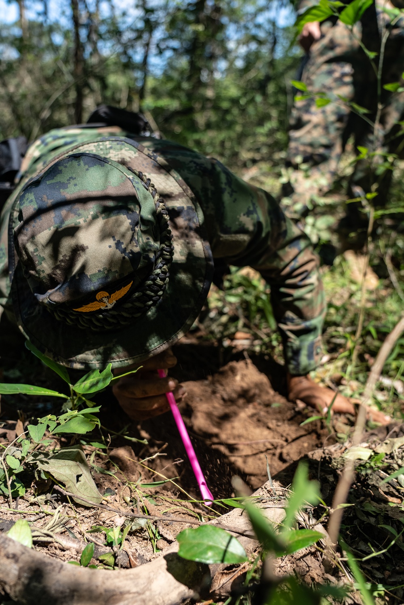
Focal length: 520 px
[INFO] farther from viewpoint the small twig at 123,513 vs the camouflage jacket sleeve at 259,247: The camouflage jacket sleeve.
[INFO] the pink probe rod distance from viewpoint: 0.739 metres.
